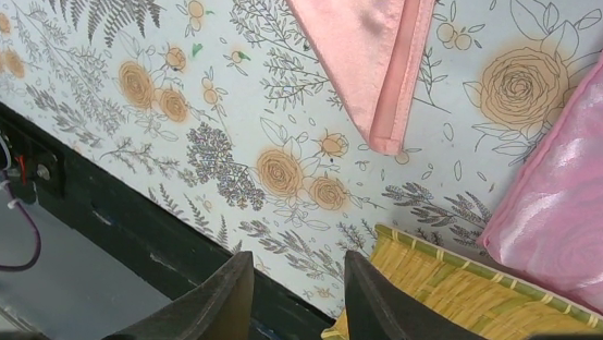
What's the along-axis gap between the gripper tips and the pink rose placemat at [570, 227]? Round it.
Answer: ~5 cm.
Tell me which way, left or right, the TCP should go for the pink rose placemat at [570, 227].
Answer: Right.
